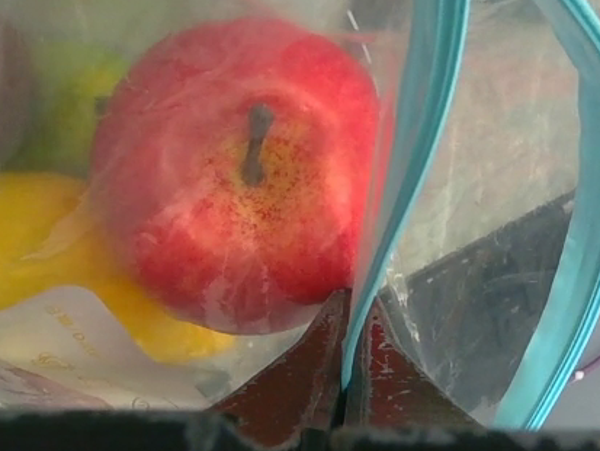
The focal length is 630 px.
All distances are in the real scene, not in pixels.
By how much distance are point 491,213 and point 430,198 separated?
69mm

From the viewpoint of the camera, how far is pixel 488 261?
0.45m

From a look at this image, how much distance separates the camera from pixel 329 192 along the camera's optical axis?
0.494 ft

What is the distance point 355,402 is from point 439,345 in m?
0.36

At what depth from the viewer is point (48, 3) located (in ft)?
0.90

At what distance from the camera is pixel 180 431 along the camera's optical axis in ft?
0.11

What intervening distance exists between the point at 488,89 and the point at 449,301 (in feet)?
0.51

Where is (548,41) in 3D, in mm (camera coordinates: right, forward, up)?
(194, 470, 144)

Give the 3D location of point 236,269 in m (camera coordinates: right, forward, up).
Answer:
(-0.015, 0.156, -0.011)

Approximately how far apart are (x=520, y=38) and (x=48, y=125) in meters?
0.34

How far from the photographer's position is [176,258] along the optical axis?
0.16 metres

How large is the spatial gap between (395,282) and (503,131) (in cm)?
15.1

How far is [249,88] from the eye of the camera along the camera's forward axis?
6.00 inches

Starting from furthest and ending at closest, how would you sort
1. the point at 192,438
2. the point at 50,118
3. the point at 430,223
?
the point at 430,223, the point at 50,118, the point at 192,438

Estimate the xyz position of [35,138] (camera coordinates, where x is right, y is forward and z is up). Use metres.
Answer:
(-0.100, 0.257, 0.033)

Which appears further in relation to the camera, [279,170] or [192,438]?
[279,170]

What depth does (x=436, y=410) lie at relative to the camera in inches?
3.10

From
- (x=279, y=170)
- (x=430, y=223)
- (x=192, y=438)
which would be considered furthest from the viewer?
(x=430, y=223)

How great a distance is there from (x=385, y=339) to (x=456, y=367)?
1.165 feet

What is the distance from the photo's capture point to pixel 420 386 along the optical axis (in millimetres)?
89

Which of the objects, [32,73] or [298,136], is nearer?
[298,136]

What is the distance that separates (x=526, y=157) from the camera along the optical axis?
0.47 meters

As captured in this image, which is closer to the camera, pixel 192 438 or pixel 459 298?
pixel 192 438
